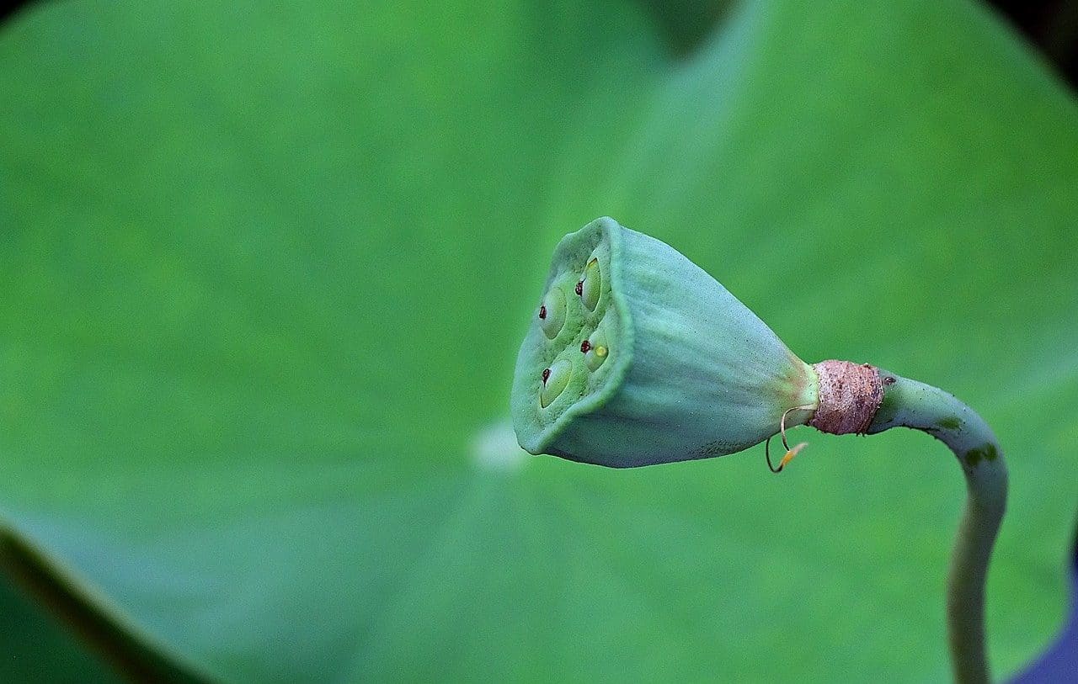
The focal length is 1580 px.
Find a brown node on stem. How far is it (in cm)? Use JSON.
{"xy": [846, 396], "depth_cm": 32.3}
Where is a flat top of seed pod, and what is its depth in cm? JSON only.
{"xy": [573, 337], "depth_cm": 32.8}
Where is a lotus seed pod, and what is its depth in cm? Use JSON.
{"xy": [648, 360], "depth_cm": 30.4}
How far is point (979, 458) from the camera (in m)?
0.341
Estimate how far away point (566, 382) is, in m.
0.317
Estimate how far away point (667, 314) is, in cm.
31.0
